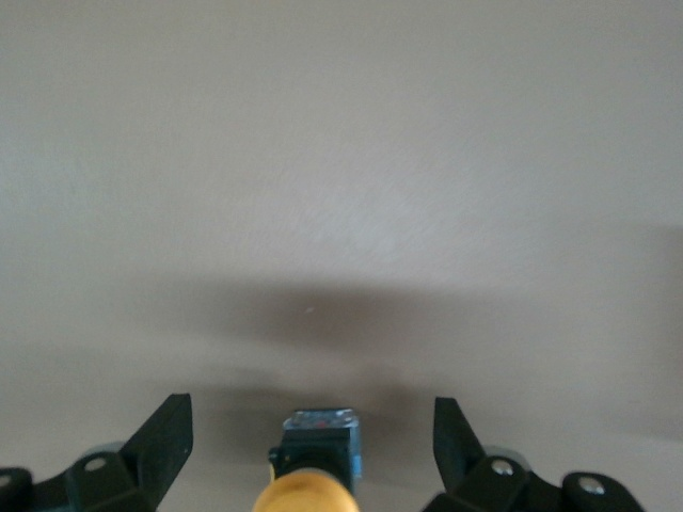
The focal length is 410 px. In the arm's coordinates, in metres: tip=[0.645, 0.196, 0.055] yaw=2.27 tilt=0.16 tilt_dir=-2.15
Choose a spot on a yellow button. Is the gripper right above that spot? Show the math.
Yellow button: pixel (307, 495)
Going straight down, the gripper lands at: (328, 373)
Gap right in the picture ≈ -0.002 m
Gap up in the picture ≈ -0.026 m
Picture right, in the arm's axes = (cos(yaw), sin(yaw)) = (cos(2.27), sin(2.27)) = (-0.644, 0.765)
Picture up, in the arm's axes = (-sin(yaw), cos(yaw)) = (-0.765, -0.644)
Move = gap right × picture right + gap up × picture up = -0.002 × (-0.644, 0.765) + (-0.026) × (-0.765, -0.644) = (0.021, 0.015) m
New position = tip + move = (0.645, 0.196) + (0.021, 0.015) = (0.666, 0.211) m
Length of the move = √(0.021² + 0.015²) = 0.026 m
Lined up (within 0.02 m)? 0.026 ≥ 0.02, so no
